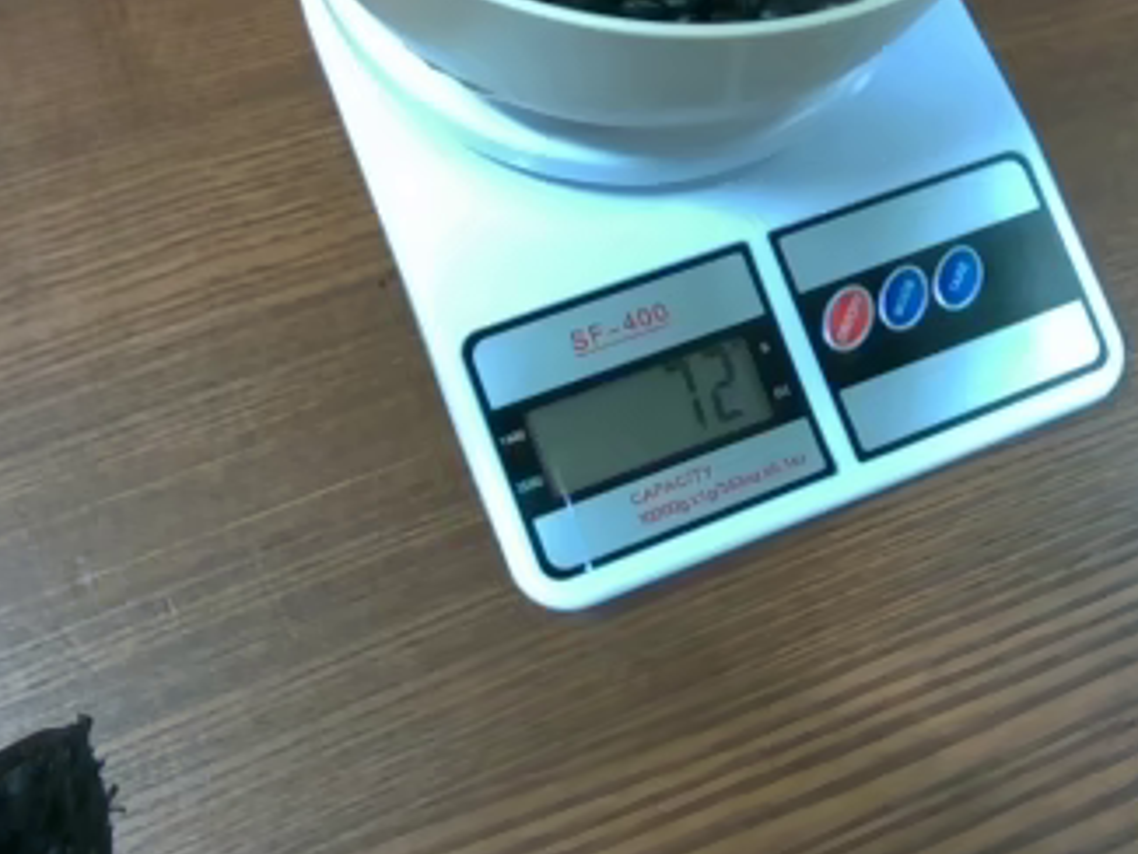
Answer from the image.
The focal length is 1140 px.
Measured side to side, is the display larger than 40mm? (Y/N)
N

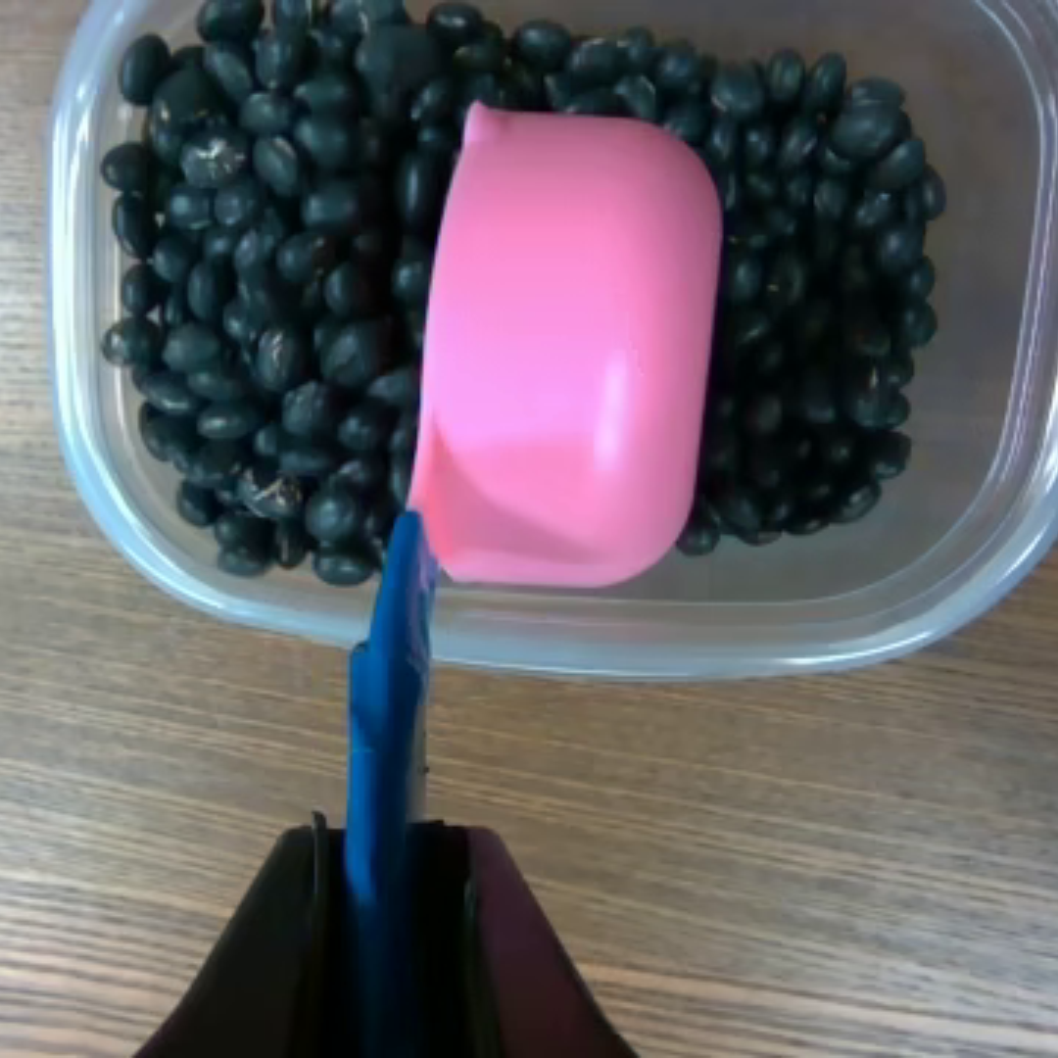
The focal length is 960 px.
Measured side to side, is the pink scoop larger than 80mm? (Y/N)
N

